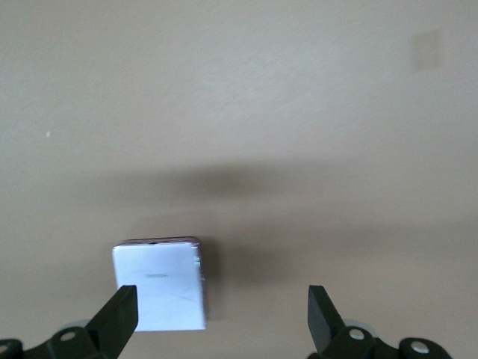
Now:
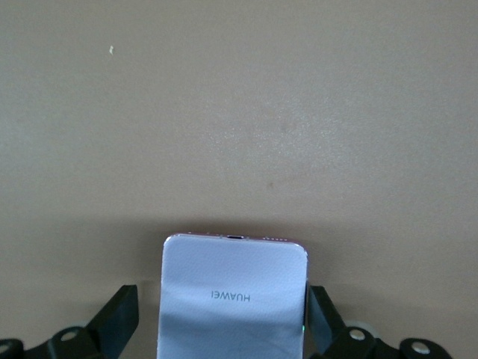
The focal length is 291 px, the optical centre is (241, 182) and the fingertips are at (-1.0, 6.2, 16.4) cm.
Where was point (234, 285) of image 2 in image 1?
[157, 269]
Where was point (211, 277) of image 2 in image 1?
[143, 267]
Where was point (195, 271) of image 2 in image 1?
[133, 265]
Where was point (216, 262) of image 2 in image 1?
[144, 259]
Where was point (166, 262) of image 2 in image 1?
[116, 261]
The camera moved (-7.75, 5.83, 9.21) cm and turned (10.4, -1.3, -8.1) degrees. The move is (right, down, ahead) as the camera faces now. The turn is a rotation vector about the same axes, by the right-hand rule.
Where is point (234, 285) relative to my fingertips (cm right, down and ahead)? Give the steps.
In image 1: (157, 269)
Lens distortion: small
With the camera's turn undone = (157, 269) rotated by (-10.4, 1.3, 8.1) degrees = (142, 316)
Shift in x = 142 - 234 = -92 px
Pixels from centre = 142 - 241 = -99 px
Depth = (focal length * move right - pixels from centre * move ahead) / shift = (291 * (-7.75) - (-99) * 9.21) / (-92) = (-2255.25 - (-911.79)) / (-92) = -1343.46 / (-92) = 14.6 cm
Right of the camera = (x - centre x) * depth / focal length = (234 - 241) * 14.6 / 291 = -0.4 cm
Down from the camera = (y - centre y) * depth / focal length = (285 - 182) * 14.6 / 291 = 5.2 cm
From the fingertips = (right, down, depth) - fingertips = (-0.4, 5.2, 14.6) - (-1.0, 6.2, 16.4) = (0.6, -1.0, -1.8) cm
Between the fingers? maybe
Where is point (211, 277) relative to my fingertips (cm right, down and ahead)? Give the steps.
In image 1: (143, 267)
Lens distortion: small
With the camera's turn undone = (143, 267) rotated by (-10.4, 1.3, 8.1) degrees = (128, 311)
Shift in x = 128 - 211 = -83 px
Pixels from centre = 128 - 241 = -113 px
Depth = (focal length * move right - pixels from centre * move ahead) / shift = (291 * (-7.75) - (-113) * 9.21) / (-83) = (-2255.25 - (-1040.73)) / (-83) = -1214.52 / (-83) = 14.6 cm
Right of the camera = (x - centre x) * depth / focal length = (211 - 241) * 14.6 / 291 = -1.5 cm
Down from the camera = (y - centre y) * depth / focal length = (277 - 182) * 14.6 / 291 = 4.8 cm
From the fingertips = (right, down, depth) - fingertips = (-1.5, 4.8, 14.6) - (-1.0, 6.2, 16.4) = (-0.5, -1.4, -1.8) cm
Between the fingers? maybe
